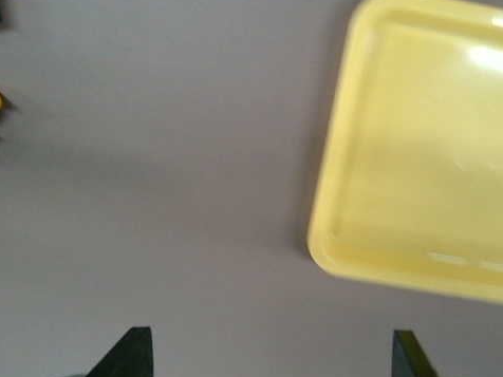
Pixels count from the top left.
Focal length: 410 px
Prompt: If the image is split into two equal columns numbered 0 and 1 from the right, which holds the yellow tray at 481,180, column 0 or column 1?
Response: column 0

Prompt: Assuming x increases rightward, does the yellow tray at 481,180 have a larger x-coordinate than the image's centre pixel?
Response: yes

